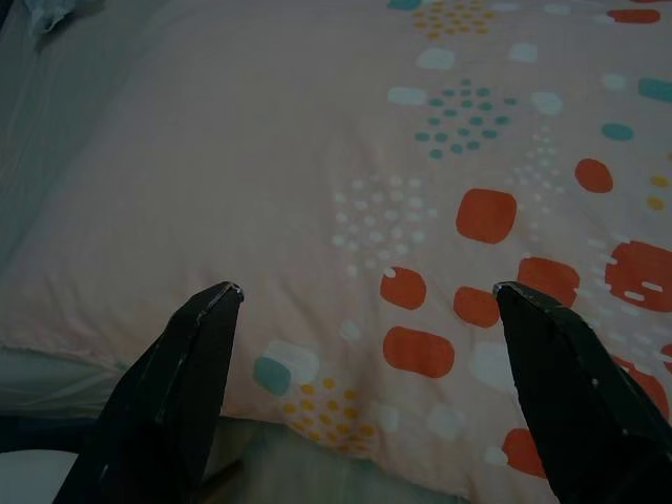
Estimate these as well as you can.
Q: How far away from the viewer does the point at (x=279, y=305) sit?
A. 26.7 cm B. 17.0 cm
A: A. 26.7 cm
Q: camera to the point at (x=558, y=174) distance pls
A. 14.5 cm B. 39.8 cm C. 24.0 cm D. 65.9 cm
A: C. 24.0 cm
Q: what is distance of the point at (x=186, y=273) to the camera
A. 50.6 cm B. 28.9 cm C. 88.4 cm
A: B. 28.9 cm
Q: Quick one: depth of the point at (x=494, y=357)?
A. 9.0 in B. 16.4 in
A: A. 9.0 in
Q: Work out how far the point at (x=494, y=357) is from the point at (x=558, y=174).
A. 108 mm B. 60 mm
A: A. 108 mm
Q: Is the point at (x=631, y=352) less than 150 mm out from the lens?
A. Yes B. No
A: B. No
